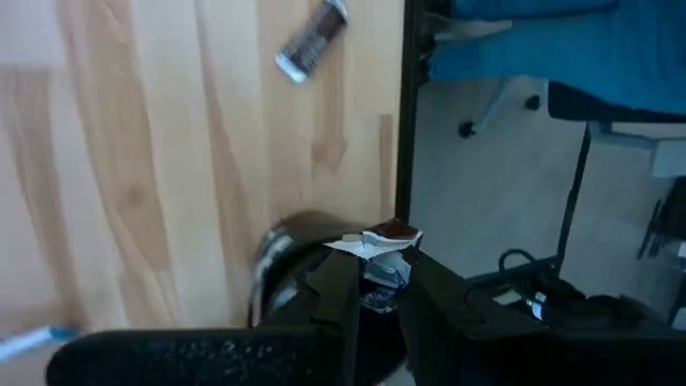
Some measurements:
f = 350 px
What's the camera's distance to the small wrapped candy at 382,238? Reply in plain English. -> From where the picture was taken, the small wrapped candy at 382,238 is about 9.8 centimeters away.
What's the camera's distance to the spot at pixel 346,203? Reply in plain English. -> From where the picture was taken, the spot at pixel 346,203 is about 36.8 centimeters away.
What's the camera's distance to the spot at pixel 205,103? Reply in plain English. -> From where the picture was taken, the spot at pixel 205,103 is about 28.4 centimeters away.
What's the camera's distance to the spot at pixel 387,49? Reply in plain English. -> From where the picture was taken, the spot at pixel 387,49 is about 33.6 centimeters away.
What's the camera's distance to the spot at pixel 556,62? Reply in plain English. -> From where the picture was taken, the spot at pixel 556,62 is about 78.0 centimeters away.
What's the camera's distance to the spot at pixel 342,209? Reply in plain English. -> From where the picture was taken, the spot at pixel 342,209 is about 36.8 centimeters away.
